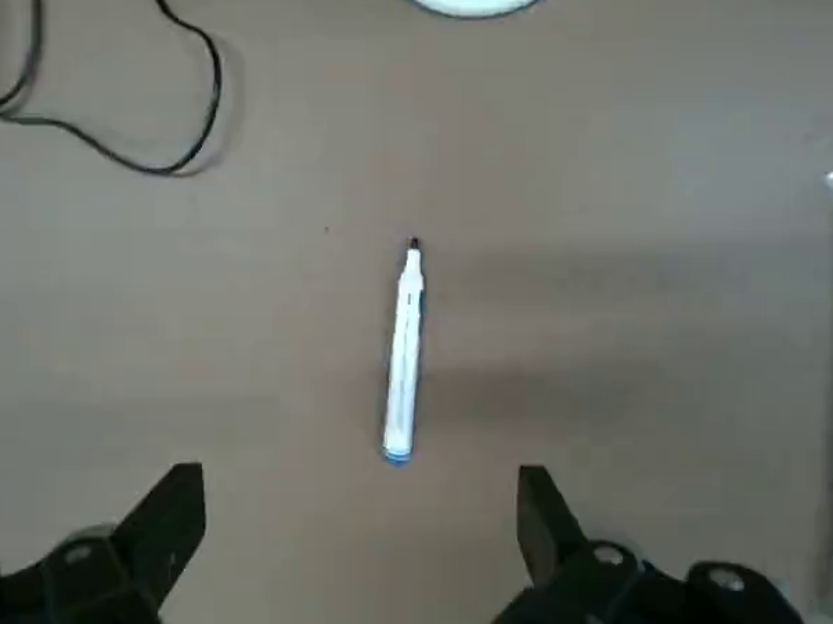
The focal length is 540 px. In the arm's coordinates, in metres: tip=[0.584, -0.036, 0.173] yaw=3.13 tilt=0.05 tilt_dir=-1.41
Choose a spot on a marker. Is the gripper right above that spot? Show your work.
Marker: at (401, 350)
Going straight down, the gripper lands at: (386, 359)
Gap right in the picture ≈ 0.010 m
Gap up in the picture ≈ 0.005 m
Picture right, in the arm's axes = (cos(yaw), sin(yaw)) = (cos(3.13), sin(3.13)) = (-1.000, 0.012)
Picture up, in the arm's axes = (-sin(yaw), cos(yaw)) = (-0.012, -1.000)
Move = gap right × picture right + gap up × picture up = 0.010 × (-1.000, 0.012) + 0.005 × (-0.012, -1.000) = (-0.010, -0.005) m
New position = tip + move = (0.584, -0.036) + (-0.010, -0.005) = (0.574, -0.041) m
Length of the move = √((-0.010)² + (-0.005)²) = 0.011 m
Lined up (within 0.02 m)? 0.011 < 0.02, so yes
